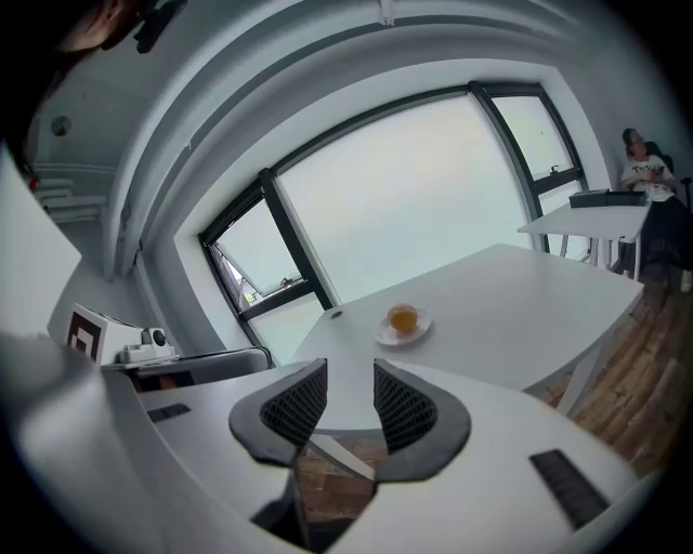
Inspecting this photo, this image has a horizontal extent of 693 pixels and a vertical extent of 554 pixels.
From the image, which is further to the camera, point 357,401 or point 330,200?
point 330,200

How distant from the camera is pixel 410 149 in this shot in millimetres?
844

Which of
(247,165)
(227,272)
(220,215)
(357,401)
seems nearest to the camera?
(357,401)

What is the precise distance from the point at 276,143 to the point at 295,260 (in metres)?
0.742

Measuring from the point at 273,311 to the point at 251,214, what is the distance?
0.812 m

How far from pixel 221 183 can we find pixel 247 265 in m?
0.799

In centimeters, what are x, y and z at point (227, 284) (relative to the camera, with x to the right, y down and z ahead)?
(-111.1, 6.6, 130.1)

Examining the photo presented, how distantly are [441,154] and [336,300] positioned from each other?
1.213m

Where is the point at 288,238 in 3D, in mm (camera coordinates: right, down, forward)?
(-403, -255, 1036)

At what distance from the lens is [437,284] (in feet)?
1.742

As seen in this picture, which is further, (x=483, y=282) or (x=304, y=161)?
(x=304, y=161)

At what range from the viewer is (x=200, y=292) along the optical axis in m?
1.066

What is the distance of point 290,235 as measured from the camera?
1027 millimetres

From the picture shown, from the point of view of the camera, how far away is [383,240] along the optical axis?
3.365 feet

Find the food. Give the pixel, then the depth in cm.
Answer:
(403,319), 35.2 cm

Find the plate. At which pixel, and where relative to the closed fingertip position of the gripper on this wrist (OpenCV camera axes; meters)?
(387, 338), offset (0.100, 0.098, 0.277)

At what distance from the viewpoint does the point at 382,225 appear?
3.288ft

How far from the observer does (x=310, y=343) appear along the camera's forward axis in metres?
0.546

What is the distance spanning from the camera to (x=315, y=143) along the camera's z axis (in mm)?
870
